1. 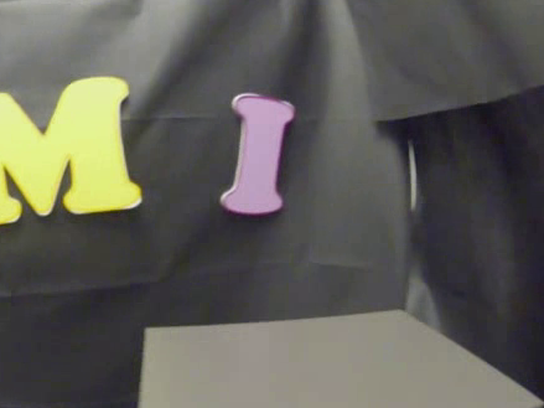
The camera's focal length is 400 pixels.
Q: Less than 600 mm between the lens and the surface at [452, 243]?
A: no
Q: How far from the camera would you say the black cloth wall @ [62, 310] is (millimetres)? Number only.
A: 660
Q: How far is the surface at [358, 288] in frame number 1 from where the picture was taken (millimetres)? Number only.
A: 842
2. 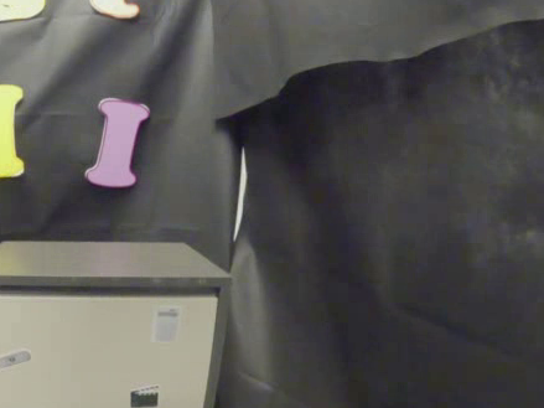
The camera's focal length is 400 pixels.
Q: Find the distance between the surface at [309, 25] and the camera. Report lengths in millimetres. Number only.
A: 677
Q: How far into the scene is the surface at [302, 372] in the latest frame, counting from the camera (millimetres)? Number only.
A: 820
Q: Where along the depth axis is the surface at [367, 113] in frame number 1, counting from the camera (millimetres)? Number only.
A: 863
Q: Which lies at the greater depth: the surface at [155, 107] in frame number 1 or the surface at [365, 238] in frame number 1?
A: surface at [365, 238] in frame number 1
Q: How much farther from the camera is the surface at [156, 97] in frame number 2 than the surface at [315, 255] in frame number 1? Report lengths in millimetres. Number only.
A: 256
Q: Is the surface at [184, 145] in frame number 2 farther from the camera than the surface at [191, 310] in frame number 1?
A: yes
